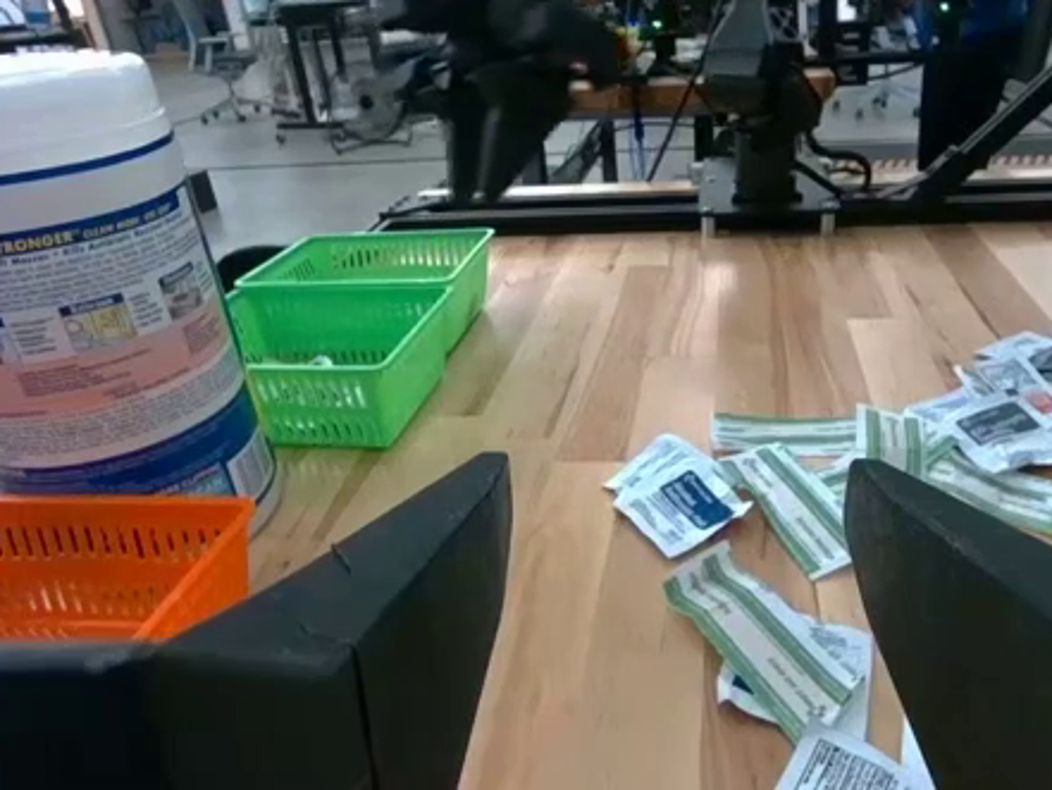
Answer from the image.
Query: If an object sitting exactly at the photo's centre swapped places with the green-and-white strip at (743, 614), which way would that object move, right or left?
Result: right
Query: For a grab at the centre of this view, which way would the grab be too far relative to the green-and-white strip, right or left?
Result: left
